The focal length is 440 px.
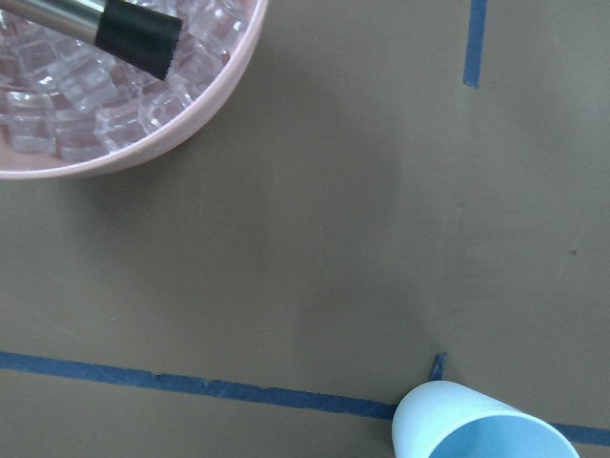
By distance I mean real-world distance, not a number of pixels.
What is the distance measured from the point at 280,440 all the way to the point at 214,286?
0.323 ft

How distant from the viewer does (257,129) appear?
0.887ft

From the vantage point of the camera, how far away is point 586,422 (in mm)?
268

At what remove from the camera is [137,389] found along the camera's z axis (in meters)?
0.259

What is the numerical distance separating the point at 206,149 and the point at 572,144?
0.747 ft

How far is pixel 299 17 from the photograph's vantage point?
275mm

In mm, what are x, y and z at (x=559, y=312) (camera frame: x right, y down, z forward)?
(155, 50, 271)

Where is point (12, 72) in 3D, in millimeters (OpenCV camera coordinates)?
(-154, -84, 231)

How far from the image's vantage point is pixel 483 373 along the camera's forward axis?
267 mm

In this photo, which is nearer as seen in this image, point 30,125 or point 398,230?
point 30,125

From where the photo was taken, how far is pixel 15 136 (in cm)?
22.1

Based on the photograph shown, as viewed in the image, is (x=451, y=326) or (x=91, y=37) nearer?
(x=91, y=37)

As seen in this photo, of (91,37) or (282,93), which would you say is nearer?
(91,37)

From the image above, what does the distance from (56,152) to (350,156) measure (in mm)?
161

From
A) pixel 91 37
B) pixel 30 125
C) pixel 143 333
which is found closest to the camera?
pixel 91 37

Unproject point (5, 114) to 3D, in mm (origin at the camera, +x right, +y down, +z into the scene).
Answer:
(-152, -60, 224)

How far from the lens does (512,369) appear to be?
26.8cm

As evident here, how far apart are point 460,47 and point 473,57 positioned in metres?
0.010

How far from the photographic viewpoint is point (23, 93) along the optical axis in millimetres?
229

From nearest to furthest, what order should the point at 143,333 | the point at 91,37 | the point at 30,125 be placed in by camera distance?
the point at 91,37 < the point at 30,125 < the point at 143,333

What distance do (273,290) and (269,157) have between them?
0.080 meters

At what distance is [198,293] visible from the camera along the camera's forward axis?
0.865 ft

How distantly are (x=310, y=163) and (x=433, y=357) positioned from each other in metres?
0.138
